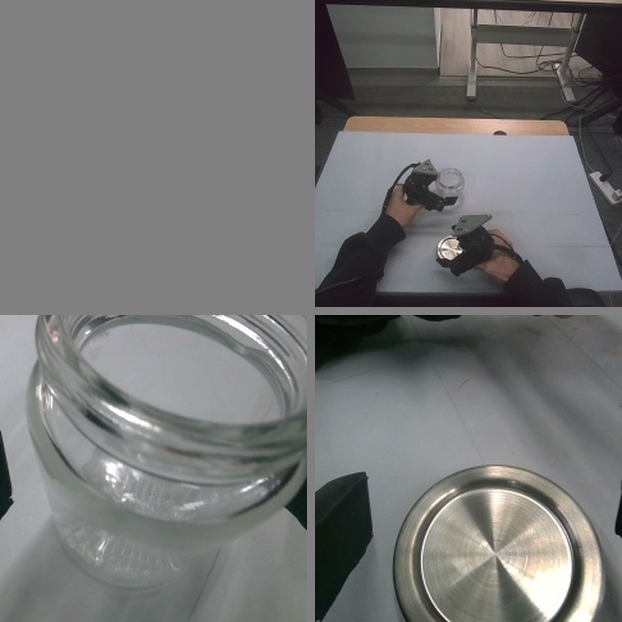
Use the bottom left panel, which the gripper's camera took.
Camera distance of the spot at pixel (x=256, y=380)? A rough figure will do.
8 inches.
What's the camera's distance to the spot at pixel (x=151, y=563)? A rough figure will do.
4 inches.
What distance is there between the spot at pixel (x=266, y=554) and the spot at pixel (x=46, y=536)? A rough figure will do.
4 inches.
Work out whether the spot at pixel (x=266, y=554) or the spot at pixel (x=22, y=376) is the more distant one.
The spot at pixel (x=22, y=376).
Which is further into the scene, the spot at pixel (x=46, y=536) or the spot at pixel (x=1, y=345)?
The spot at pixel (x=1, y=345).
